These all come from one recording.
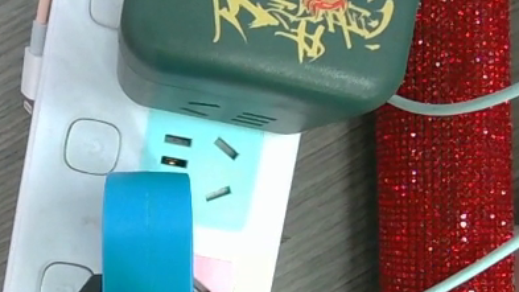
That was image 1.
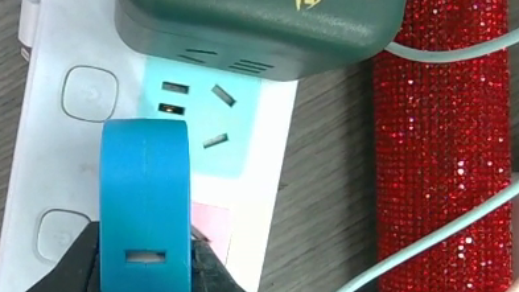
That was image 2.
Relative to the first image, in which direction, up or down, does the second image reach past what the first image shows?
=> down
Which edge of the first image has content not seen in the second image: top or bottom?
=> top
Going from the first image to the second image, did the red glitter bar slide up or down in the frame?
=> up
